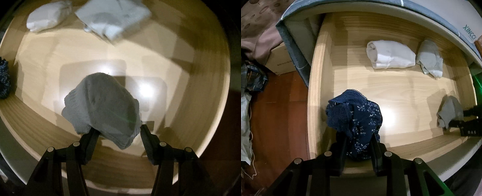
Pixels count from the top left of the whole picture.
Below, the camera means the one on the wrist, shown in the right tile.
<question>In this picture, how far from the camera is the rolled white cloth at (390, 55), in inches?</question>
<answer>about 6.5 inches</answer>
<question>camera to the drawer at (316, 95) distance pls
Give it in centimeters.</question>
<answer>about 10.3 centimeters</answer>
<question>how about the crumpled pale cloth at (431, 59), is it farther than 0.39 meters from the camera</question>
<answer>no</answer>
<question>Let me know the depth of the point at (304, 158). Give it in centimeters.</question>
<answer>about 39.6 centimeters</answer>
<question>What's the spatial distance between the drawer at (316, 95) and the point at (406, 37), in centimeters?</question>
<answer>about 28.3 centimeters</answer>
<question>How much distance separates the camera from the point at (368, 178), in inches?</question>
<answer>about 3.4 inches</answer>
